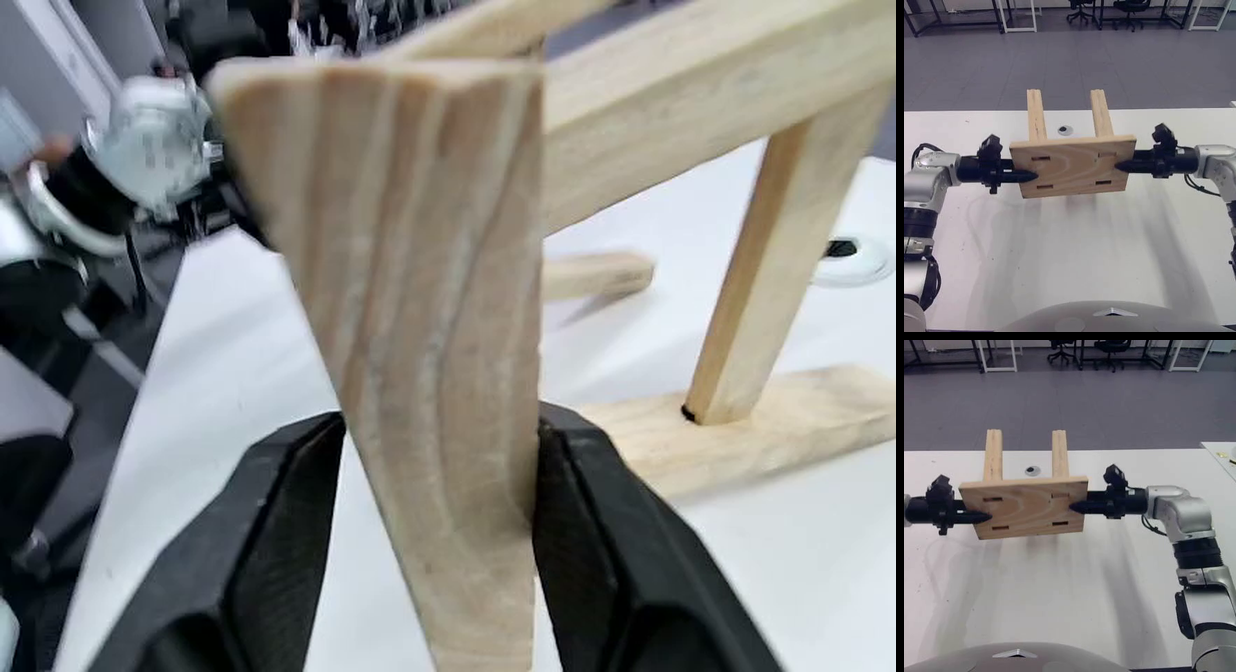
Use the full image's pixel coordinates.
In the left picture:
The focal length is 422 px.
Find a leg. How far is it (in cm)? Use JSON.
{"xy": [770, 265], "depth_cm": 13.9}
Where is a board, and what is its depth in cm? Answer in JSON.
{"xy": [405, 307], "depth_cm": 6.4}
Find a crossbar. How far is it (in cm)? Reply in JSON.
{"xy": [700, 98], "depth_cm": 9.1}
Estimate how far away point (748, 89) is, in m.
0.09
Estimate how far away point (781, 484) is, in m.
0.19
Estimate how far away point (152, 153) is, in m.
0.28
